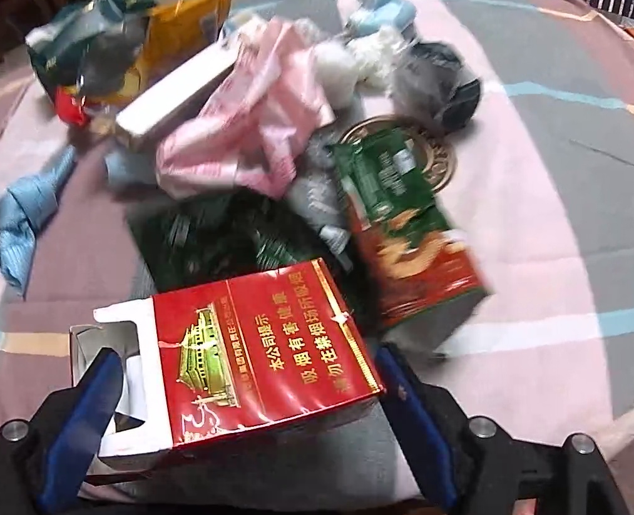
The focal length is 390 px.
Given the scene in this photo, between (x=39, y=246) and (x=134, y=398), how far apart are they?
0.216 m

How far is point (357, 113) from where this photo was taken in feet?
0.927

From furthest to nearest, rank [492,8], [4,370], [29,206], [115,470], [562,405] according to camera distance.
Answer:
[492,8]
[29,206]
[4,370]
[562,405]
[115,470]

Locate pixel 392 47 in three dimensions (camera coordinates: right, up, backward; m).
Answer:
(0.070, 0.173, -0.286)

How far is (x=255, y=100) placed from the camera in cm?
20.7

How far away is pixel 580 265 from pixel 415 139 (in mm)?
145

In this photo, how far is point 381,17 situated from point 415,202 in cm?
24.1

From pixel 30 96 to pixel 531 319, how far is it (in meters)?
0.579

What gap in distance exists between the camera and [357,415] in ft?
0.388

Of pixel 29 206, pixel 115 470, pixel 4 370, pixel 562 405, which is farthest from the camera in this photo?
pixel 29 206

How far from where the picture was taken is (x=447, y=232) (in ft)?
0.535

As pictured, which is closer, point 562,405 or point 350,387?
point 350,387

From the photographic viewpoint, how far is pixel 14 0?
4.698 feet

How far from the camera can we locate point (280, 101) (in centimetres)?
21.8

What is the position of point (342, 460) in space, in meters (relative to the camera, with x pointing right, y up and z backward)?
(0.015, -0.096, -0.166)

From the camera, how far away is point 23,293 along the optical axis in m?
0.221

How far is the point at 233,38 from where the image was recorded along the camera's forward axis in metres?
0.241

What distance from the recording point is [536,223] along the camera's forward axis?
0.729 feet

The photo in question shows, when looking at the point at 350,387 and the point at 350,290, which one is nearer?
the point at 350,387

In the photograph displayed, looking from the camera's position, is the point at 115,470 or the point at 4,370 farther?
the point at 4,370

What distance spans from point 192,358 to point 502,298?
169 millimetres

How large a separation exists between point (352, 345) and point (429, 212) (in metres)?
0.083

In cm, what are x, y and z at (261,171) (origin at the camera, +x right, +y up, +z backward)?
(-3.3, 5.3, -23.1)
